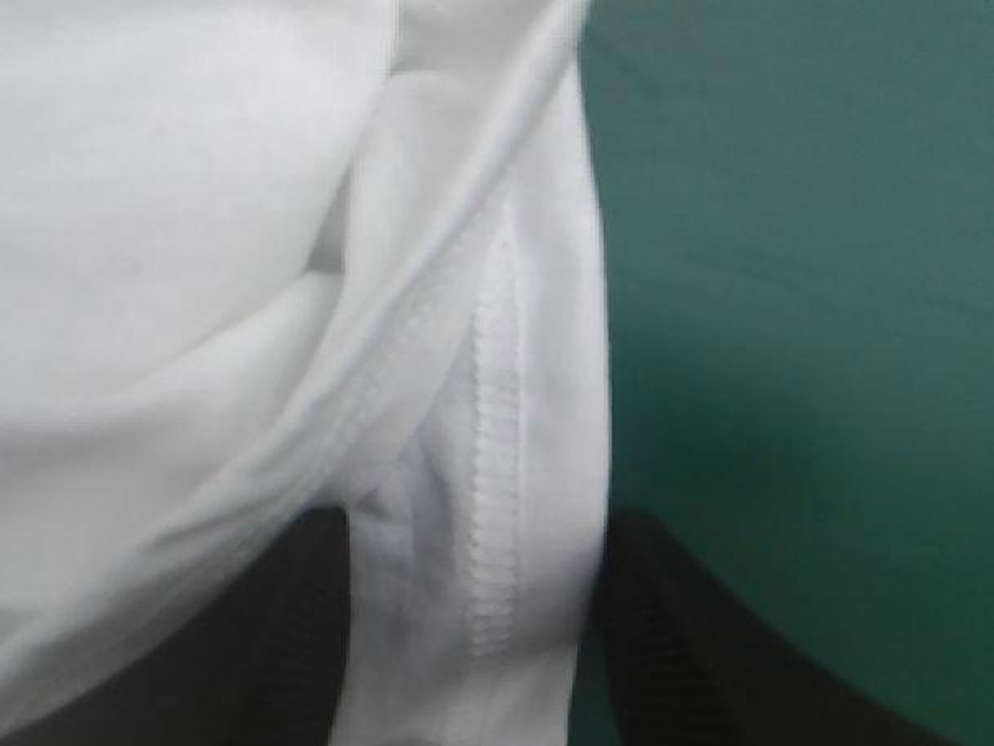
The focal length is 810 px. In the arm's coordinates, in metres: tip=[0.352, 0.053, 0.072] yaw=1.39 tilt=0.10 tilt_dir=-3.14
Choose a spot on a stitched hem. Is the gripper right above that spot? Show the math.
Stitched hem: pixel (491, 476)
Where the gripper would land: (478, 568)
Gap right in the image ≈ 0.001 m
Gap up in the image ≈ 0.019 m
Image right, in the arm's axes = (cos(yaw), sin(yaw)) = (cos(1.39), sin(1.39)) = (0.180, 0.984)
Image up, in the arm's axes = (-sin(yaw), cos(yaw)) = (-0.984, 0.180)
Move = gap right · image right + gap up · image up = 0.001 · (0.180, 0.984) + 0.019 · (-0.984, 0.180) = (-0.019, 0.004) m
Target = tip + move = (0.352, 0.053) + (-0.019, 0.004) = (0.333, 0.057) m
Length of the move = √((-0.019)² + 0.004²) = 0.019 m
Lined up (within 0.02 m)? 0.019 < 0.02, so yes
